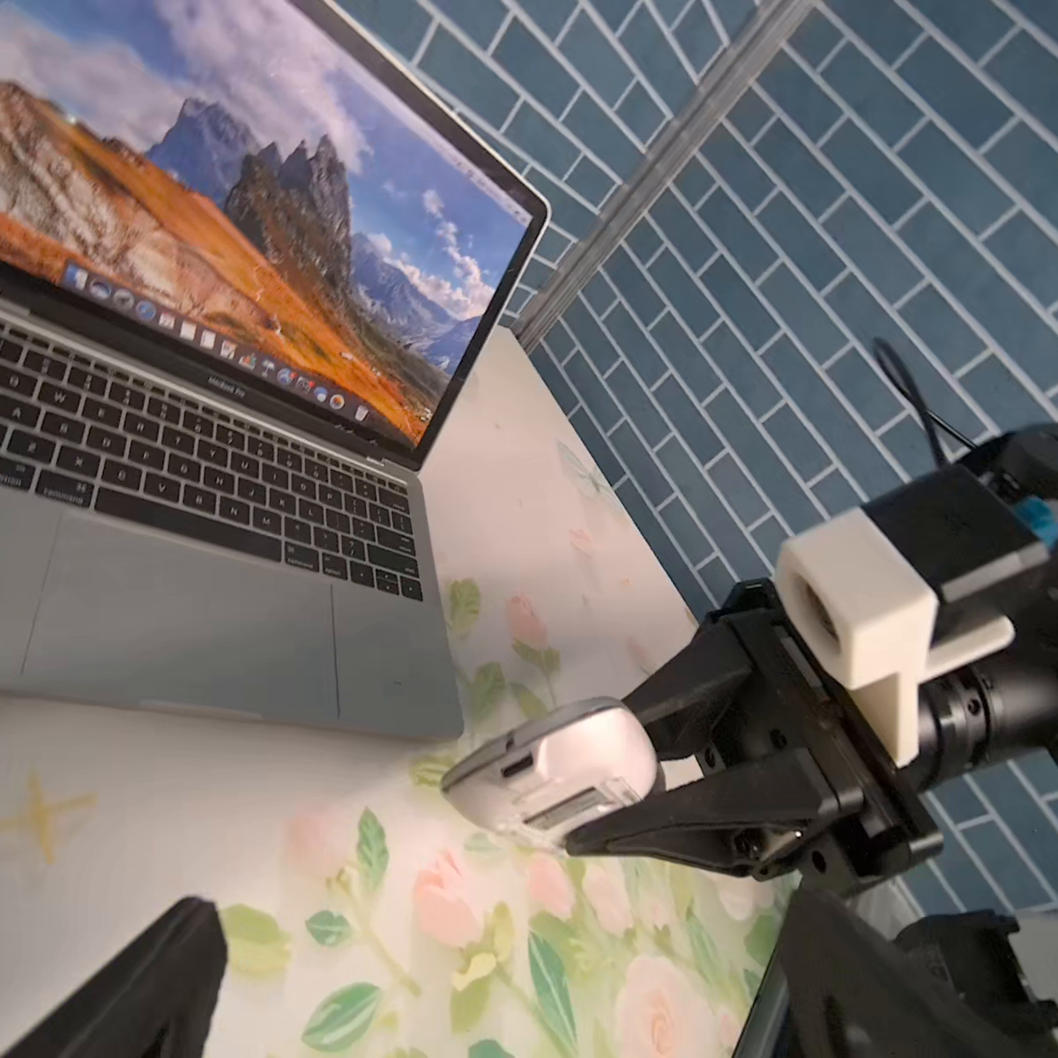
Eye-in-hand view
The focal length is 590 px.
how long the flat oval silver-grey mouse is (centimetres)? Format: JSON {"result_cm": 6.2}
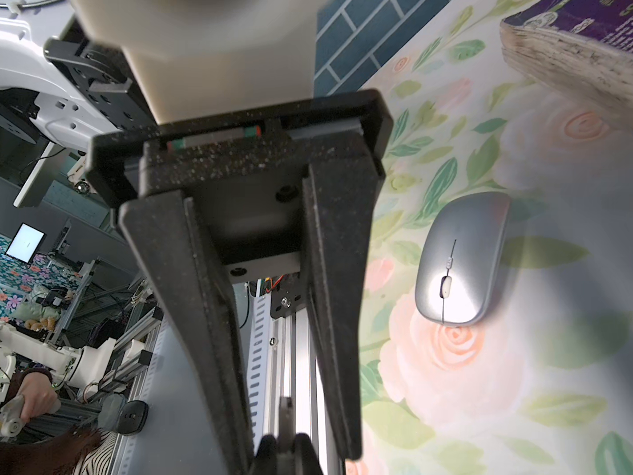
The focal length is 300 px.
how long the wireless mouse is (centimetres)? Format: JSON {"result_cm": 10.9}
